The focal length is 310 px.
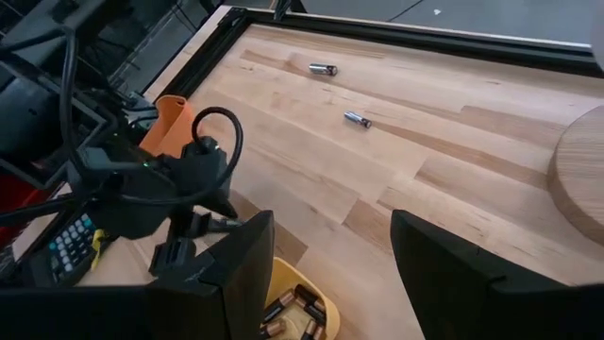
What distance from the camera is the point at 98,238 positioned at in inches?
21.15

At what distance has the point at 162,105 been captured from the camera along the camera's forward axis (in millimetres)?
584

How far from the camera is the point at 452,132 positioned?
36.5 centimetres

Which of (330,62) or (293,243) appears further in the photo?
(330,62)

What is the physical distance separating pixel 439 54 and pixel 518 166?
196 mm

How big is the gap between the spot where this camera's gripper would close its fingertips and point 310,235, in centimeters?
28.1

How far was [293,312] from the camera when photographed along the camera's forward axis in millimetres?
338

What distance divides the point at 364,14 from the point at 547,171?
6.176 ft

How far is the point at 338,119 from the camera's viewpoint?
452 millimetres

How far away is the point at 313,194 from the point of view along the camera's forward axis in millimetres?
409

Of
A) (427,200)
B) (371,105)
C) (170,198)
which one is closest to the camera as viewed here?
(170,198)

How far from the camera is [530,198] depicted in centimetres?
29.8

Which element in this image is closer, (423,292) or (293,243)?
(423,292)

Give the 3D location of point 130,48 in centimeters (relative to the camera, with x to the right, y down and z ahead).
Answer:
(-190.6, -131.3, 325.9)

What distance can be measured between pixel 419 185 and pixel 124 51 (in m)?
3.759

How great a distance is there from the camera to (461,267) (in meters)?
0.066

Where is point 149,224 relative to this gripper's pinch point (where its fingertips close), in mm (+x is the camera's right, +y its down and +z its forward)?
(-146, 27, 151)

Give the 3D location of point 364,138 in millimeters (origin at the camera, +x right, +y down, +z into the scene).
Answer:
(77, -44, 415)

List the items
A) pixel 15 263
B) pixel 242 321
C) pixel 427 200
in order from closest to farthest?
pixel 242 321 → pixel 427 200 → pixel 15 263

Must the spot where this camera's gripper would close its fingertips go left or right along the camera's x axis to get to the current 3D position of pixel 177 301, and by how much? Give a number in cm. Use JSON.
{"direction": "left", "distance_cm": 2.9}

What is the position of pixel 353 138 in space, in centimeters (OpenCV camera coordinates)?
(6.3, -4.5, 42.4)

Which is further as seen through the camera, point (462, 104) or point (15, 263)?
point (15, 263)

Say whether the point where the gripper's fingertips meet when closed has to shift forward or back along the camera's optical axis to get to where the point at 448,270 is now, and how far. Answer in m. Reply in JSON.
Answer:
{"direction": "back", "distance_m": 0.039}

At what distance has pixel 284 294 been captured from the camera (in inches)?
13.52

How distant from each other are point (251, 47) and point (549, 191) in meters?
0.574

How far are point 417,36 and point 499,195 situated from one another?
25.7cm

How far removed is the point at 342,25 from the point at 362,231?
0.366m
